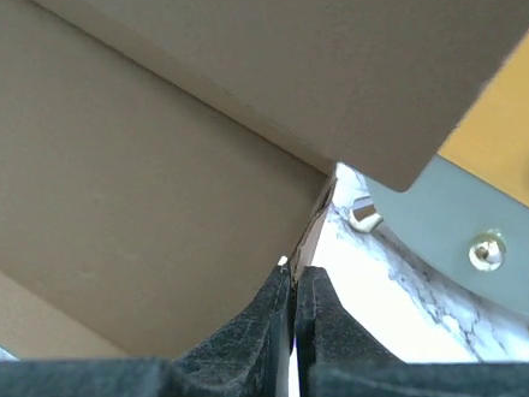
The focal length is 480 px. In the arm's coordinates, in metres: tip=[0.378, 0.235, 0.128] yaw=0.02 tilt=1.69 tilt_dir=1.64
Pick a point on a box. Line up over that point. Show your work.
Box: at (114, 209)
Where the gripper would land: (296, 273)
Offset right in the picture ≈ -0.064 m
Offset up in the picture ≈ 0.039 m
Picture right, in the arm's axes = (cos(yaw), sin(yaw)) = (cos(0.02), sin(0.02)) = (1.000, 0.020)
Picture up, in the arm's axes = (-sin(yaw), cos(yaw)) = (-0.020, 1.000)
Move = offset right × picture right + offset up × picture up = -0.064 × (1.000, 0.020) + 0.039 × (-0.020, 1.000) = (-0.065, 0.038) m
New position = tip + move = (0.378, 0.235) + (-0.065, 0.038) = (0.313, 0.273) m
Length of the move = √((-0.065)² + 0.038²) = 0.075 m
Lined up before moving (within 0.02 m)? 0.075 ≥ 0.02, so no
